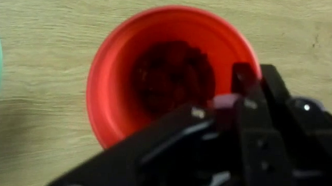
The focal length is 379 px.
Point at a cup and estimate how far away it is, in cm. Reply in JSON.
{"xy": [113, 83], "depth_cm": 18.5}
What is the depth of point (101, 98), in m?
0.176
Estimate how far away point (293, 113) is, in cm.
12.4
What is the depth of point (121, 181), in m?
0.092
